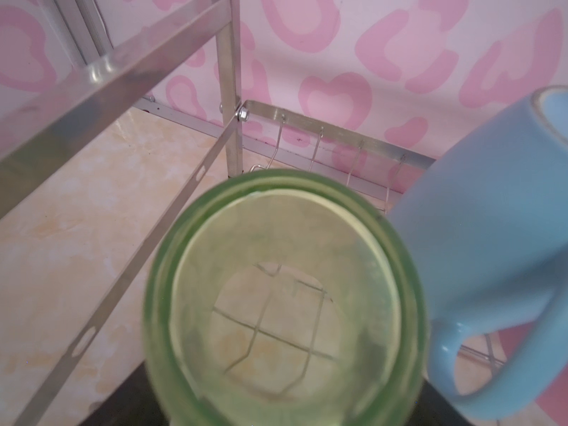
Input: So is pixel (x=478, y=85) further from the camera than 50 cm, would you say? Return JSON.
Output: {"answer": false}
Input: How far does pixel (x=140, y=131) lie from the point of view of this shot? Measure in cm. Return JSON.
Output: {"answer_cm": 26.9}
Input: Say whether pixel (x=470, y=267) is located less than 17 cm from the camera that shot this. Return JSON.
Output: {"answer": true}
